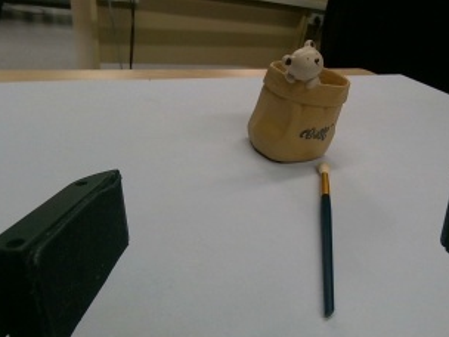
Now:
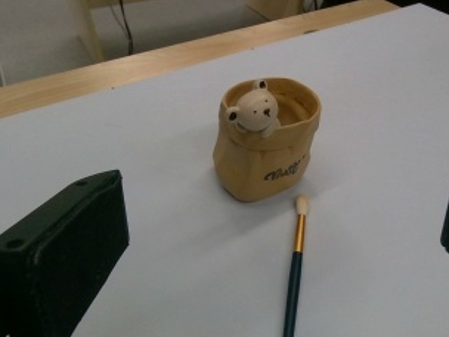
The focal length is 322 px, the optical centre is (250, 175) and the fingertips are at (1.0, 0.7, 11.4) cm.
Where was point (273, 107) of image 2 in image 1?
[321, 60]
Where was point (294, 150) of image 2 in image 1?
[327, 113]
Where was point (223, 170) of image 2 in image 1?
[261, 131]
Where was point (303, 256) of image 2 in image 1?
[331, 204]
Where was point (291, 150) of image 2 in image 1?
[325, 112]
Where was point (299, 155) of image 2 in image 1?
[329, 121]
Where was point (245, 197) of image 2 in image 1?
[279, 156]
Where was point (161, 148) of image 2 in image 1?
[196, 120]
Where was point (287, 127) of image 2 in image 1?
[326, 86]
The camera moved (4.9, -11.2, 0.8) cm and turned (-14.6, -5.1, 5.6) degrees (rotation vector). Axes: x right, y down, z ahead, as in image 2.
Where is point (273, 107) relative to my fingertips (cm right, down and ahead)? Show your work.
Same point in image 1: (321, 60)
Lens distortion: small
Without the rotation = (321, 60) rotated by (14.6, 5.1, -5.6) degrees = (346, -58)
Shift in y = -58 - 107 = -165 px
Pixels from centre = -58 - 175 = -233 px
Depth = (focal length * move down - pixels from centre * move ahead) / shift = (322 * (-11.2) - (-233) * 0.8) / (-165) = (-3606.4 - (-186.4)) / (-165) = -3420 / (-165) = 20.7 cm
Right of the camera = (x - centre x) * depth / focal length = (273 - 250) * 20.7 / 322 = 1.5 cm
Down from the camera = (y - centre y) * depth / focal length = (107 - 175) * 20.7 / 322 = -4.4 cm
Offset = (right, down, depth) - fingertips = (1.5, -4.4, 20.7) - (1.0, 0.7, 11.4) = (0.5, -5.1, 9.3) cm
If I closed now, would that point be between the fingertips? no
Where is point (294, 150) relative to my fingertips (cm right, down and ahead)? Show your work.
Same point in image 1: (327, 113)
Lens distortion: small
Without the rotation = (327, 113) rotated by (14.6, 5.1, -5.6) degrees = (355, 8)
Shift in y = 8 - 150 = -142 px
Pixels from centre = 8 - 175 = -167 px
Depth = (focal length * move down - pixels from centre * move ahead) / shift = (322 * (-11.2) - (-167) * 0.8) / (-142) = (-3606.4 - (-133.6)) / (-142) = -3472.8 / (-142) = 24.5 cm
Right of the camera = (x - centre x) * depth / focal length = (294 - 250) * 24.5 / 322 = 3.3 cm
Down from the camera = (y - centre y) * depth / focal length = (150 - 175) * 24.5 / 322 = -1.9 cm
Offset = (right, down, depth) - fingertips = (3.3, -1.9, 24.5) - (1.0, 0.7, 11.4) = (2.3, -2.6, 13.1) cm
If I closed now, would that point be between the fingertips? no
